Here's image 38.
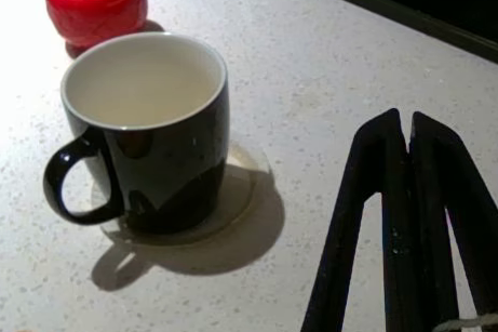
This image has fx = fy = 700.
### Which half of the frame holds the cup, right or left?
Left

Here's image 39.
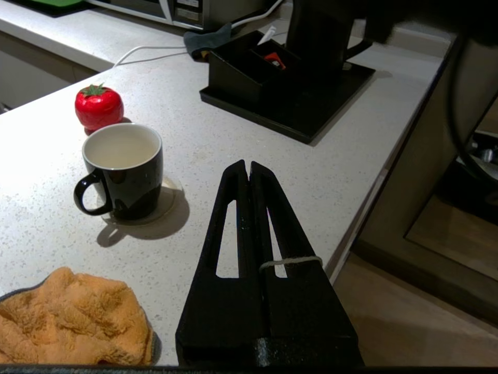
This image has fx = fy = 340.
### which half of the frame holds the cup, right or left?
Left

